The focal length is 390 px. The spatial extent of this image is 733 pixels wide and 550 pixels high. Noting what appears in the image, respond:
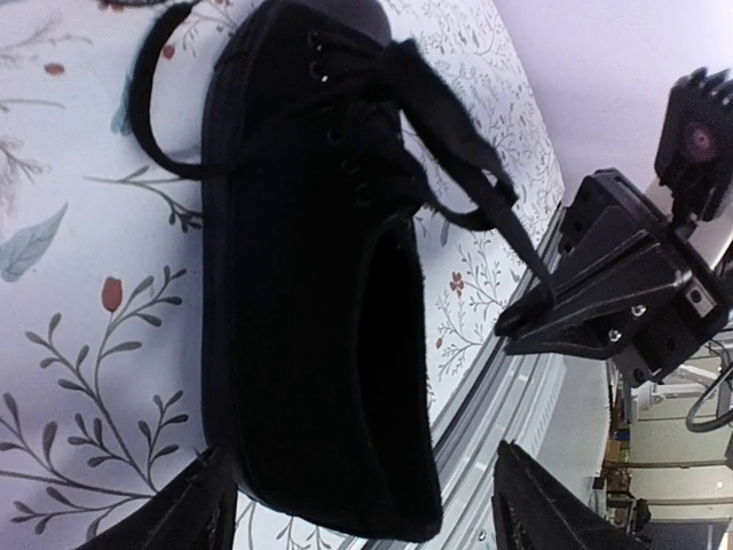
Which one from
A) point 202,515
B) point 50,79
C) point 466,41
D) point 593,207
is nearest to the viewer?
point 202,515

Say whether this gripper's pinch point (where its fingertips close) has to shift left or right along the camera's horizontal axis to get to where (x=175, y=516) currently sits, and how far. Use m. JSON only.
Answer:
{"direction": "left", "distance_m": 0.038}

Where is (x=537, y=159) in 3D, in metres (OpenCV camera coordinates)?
(0.246, -0.154, 0.499)

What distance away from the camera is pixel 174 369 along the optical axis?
122 millimetres

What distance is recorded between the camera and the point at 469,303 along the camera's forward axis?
0.915 ft

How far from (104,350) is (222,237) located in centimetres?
5.4

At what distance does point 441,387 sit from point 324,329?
0.157 m

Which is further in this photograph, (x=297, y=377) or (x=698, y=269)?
(x=698, y=269)

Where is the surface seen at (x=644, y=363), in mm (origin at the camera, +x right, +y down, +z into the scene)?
(139, 47, 155)

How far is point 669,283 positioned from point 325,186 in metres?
0.140

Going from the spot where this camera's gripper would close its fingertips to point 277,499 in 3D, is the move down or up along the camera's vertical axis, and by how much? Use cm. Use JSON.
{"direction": "down", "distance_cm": 1.8}

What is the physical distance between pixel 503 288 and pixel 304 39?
26.8cm

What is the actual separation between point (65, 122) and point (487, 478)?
340 mm

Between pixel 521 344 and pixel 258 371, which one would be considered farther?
pixel 521 344

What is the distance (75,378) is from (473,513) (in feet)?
0.912

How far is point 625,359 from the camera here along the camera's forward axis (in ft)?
0.542

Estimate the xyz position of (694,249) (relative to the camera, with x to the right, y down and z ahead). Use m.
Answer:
(0.158, -0.010, 0.140)

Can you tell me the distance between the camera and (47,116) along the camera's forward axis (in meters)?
0.095

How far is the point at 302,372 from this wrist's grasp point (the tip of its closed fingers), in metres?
0.031

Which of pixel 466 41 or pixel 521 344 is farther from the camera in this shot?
pixel 466 41

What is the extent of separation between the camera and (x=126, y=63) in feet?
0.384

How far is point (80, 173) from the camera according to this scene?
0.104 m

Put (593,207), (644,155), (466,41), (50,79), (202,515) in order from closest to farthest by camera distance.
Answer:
(202,515), (50,79), (593,207), (466,41), (644,155)

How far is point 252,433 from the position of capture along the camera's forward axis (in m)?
0.106

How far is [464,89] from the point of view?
344mm

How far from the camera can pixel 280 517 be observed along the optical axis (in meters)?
0.140

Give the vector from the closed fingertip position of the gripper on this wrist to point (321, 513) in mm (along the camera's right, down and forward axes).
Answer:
(-12, 19, 4)
